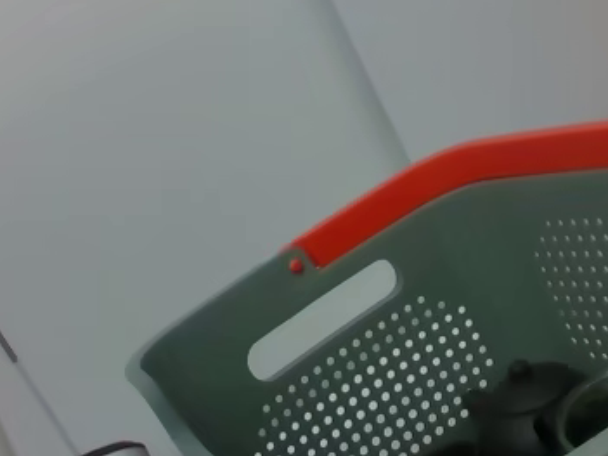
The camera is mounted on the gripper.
Guess how far the surface at (51, 269) is from the lens. Report lengths in metres. A rough figure will do. Answer in JSON.
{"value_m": 0.82}
Of the surface at (54, 392) and the surface at (454, 319), which lies nearer to the camera? Answer in JSON.
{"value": "surface at (454, 319)"}
Tell me the distance from the camera to the surface at (293, 103). Report lengths in metres. A rough figure will do. Answer in JSON.
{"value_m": 0.87}
distance camera the surface at (331, 162)
Report lengths in metres. A rough figure will do. Answer in JSON.
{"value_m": 0.89}
What is the distance between the camera and the surface at (440, 110)? Report lengths in metres. A rough figure will do. Answer in JSON.
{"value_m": 0.79}
what is distance of the surface at (66, 359) to the camera
Report lengths in metres. A rough figure will do. Answer in JSON.
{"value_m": 0.83}
What is the true 3D distance from the surface at (440, 110) to the surface at (54, 392)? Report lengths in metres. A rough figure will do. Answer in JSON.
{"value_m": 0.37}
how far away is the surface at (293, 103) from the surface at (454, 319)
Report lengths in metres. A rough figure will do. Answer in JSON.
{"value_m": 0.30}
